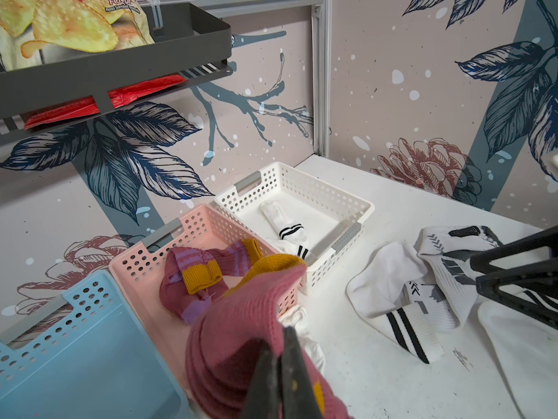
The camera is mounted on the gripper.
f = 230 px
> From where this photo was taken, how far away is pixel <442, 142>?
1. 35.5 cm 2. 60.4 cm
2
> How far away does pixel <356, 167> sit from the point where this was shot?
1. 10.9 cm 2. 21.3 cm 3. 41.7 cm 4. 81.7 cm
4
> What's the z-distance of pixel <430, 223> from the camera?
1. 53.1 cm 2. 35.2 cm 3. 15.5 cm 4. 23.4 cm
1
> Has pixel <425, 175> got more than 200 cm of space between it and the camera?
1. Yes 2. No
2
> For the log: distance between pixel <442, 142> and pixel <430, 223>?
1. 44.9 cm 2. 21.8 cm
2
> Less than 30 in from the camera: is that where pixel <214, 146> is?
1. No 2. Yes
2
